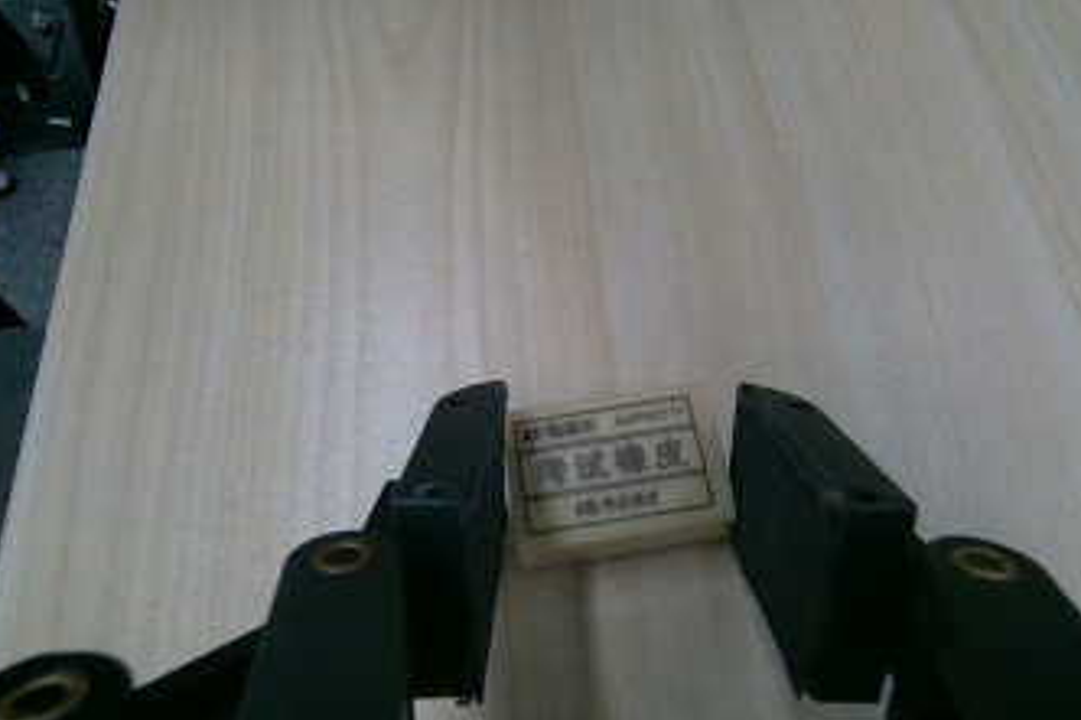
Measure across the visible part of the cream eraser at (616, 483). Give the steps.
Physical size ~ 2.3 cm
Edges: (604, 397), (627, 552)
Apparent size = sqrt((627 - 604)**2 + (552 - 397)**2) = 157 px
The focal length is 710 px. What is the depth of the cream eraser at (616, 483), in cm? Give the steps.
Distance from the camera = focal length * physical size / apparent size = 710 * 2.3 / 157 = 10.4 cm
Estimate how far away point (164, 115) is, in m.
0.15
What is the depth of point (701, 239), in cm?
13.4
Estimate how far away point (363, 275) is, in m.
0.14
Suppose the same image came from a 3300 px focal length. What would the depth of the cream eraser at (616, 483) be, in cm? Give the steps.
Distance from the camera = focal length * physical size / apparent size = 3300 * 2.3 / 157 = 48.3 cm
